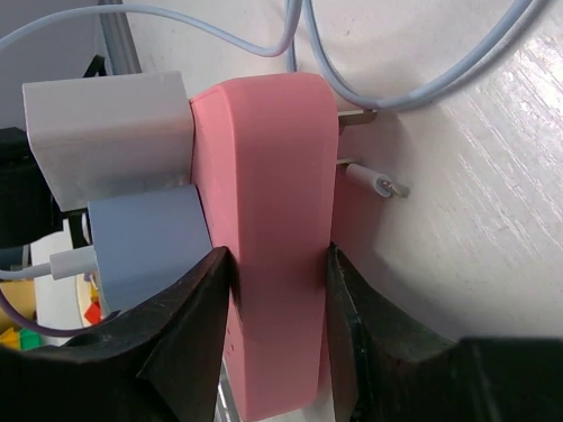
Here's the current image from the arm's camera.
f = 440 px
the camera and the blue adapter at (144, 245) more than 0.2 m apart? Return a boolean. false
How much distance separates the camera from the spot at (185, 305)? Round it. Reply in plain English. In this image, the depth of the spot at (185, 305) is roughly 9 cm.
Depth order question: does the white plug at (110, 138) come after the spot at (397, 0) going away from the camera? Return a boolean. true
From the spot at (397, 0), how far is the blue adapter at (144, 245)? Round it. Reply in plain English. In the real scene, the spot at (397, 0) and the blue adapter at (144, 245) are separated by 12 cm, point to point.
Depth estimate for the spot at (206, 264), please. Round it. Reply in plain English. The spot at (206, 264) sits 12 cm from the camera.
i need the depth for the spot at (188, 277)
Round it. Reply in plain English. Measured from the camera, the spot at (188, 277) is 11 cm away.
